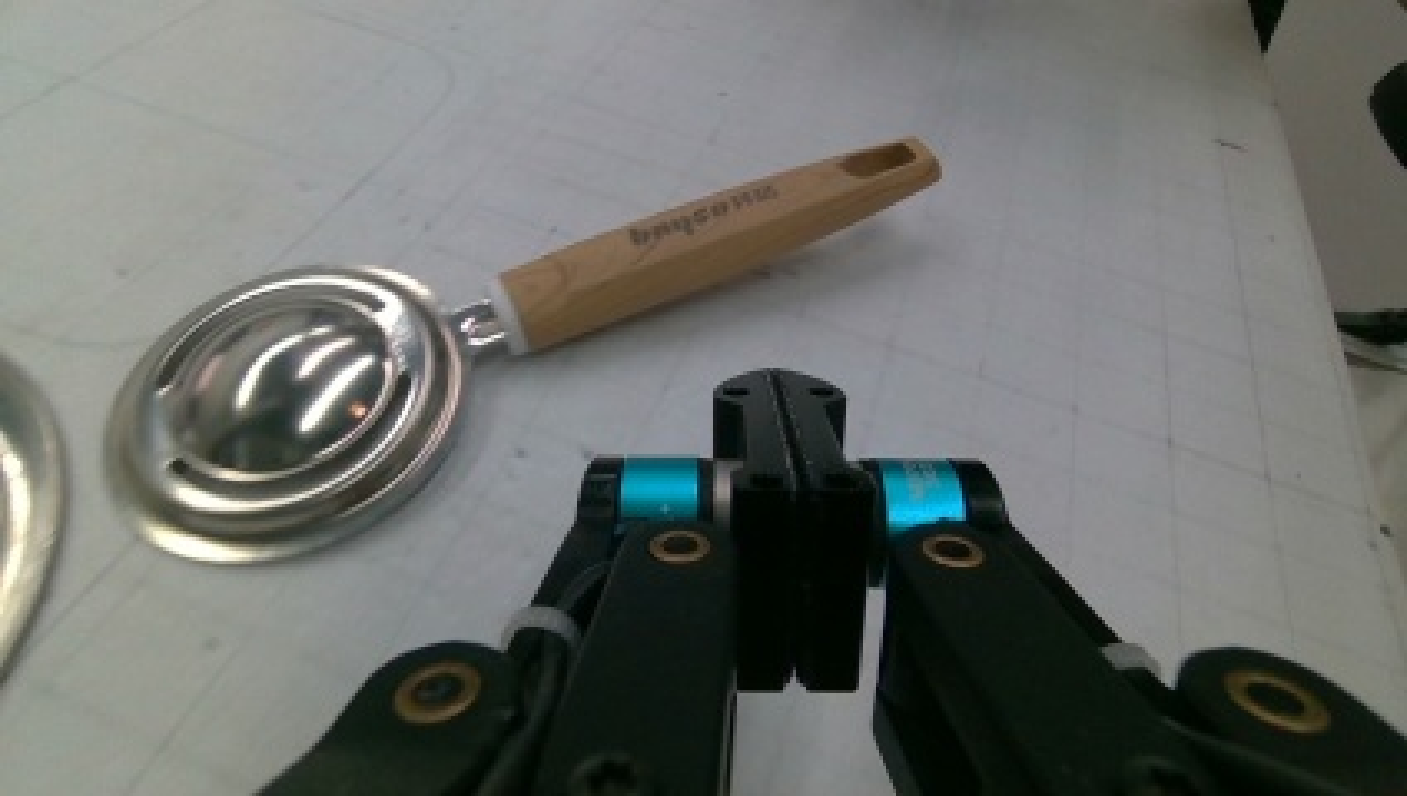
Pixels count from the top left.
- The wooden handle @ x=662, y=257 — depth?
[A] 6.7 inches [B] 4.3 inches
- A
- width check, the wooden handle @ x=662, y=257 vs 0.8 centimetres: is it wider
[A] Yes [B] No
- A
